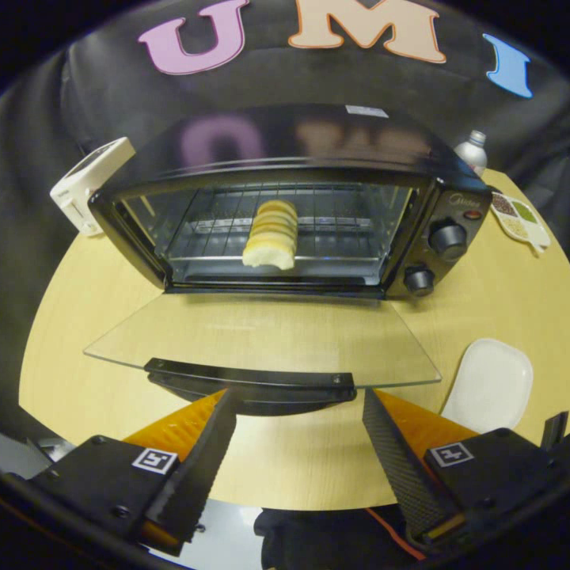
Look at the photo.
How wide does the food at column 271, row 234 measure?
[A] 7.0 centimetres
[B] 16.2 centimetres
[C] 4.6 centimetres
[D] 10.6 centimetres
C
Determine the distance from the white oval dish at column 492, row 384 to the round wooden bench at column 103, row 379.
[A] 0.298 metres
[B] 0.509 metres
B
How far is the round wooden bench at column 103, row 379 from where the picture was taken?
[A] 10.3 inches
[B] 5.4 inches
A
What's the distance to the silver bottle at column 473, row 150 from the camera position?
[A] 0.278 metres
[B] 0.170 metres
A
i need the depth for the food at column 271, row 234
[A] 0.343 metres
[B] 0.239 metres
B
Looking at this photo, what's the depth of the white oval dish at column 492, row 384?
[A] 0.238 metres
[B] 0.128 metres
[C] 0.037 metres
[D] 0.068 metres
A
